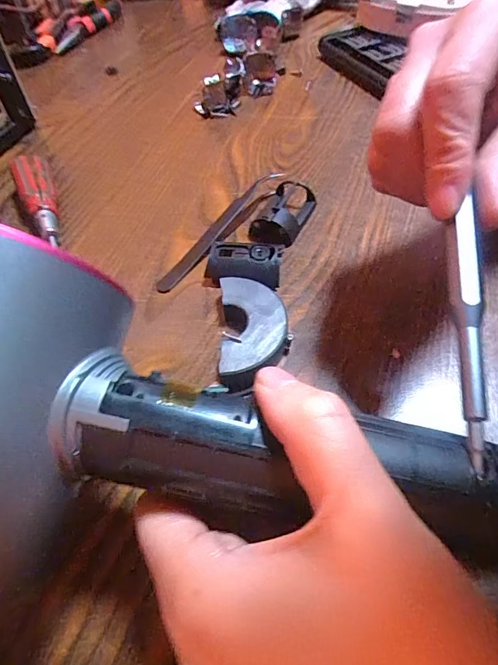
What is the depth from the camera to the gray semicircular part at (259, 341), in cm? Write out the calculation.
Edges: (243, 278), (240, 391)
Actual size across the view ≈ 5.7 cm
Size in pixels = √((243 − 240)² + (391 − 278)²) = 113 px
Focal length ≈ 430 px
Distance = focal length × actual size ÷ size in pixels = 430 × 5.7 ÷ 113 = 21.7 cm
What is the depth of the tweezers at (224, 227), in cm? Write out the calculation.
Edges: (272, 173), (161, 293)
Actual size across the view ≈ 10.4 cm
Size in pixels = √((272 − 161)² + (293 − 173)²) = 163 px
Distance = focal length × actual size ÷ size in pixels = 430 × 10.4 ÷ 163 = 27.4 cm
